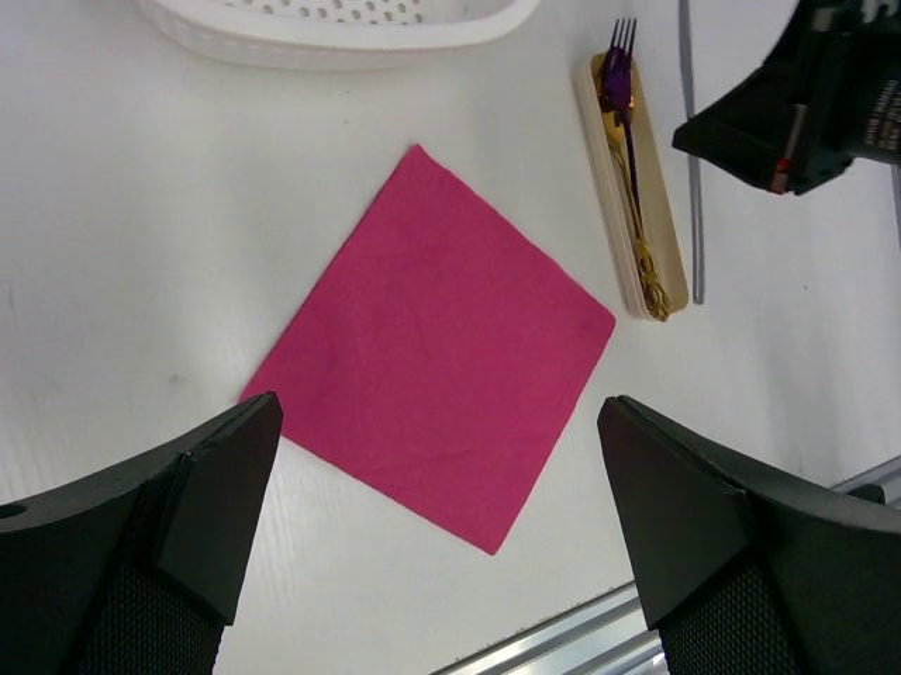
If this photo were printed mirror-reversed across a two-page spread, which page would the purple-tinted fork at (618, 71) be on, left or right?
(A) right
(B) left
B
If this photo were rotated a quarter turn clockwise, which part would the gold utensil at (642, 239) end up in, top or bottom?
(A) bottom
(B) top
A
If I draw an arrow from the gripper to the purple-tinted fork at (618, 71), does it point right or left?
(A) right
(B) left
A
